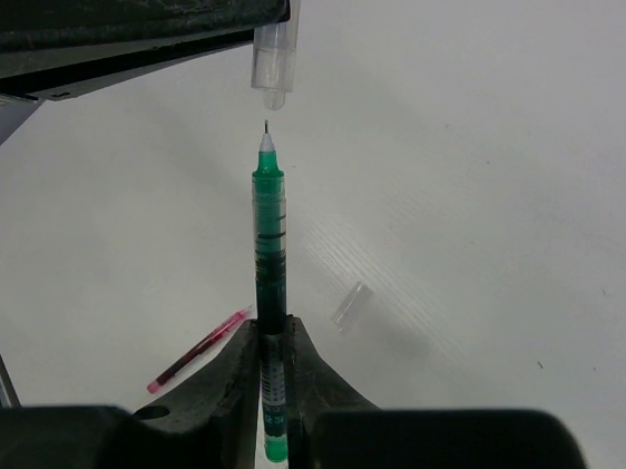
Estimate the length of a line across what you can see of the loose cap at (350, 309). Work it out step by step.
Actual size ~ 4.2 cm
Edge pixels: (337, 328), (367, 286)
Size in pixels = sqrt((367 - 337)**2 + (328 - 286)**2) = 52 px
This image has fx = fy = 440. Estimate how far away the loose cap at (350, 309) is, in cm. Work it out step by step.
Distance = focal length * actual size / size in pixels = 440 * 4.2 / 52 = 35.5 cm
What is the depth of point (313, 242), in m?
0.391
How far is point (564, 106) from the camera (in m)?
0.353
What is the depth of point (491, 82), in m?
0.381
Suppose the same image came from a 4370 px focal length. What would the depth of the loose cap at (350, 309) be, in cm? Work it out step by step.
Distance = focal length * actual size / size in pixels = 4370 * 4.2 / 52 = 353.0 cm
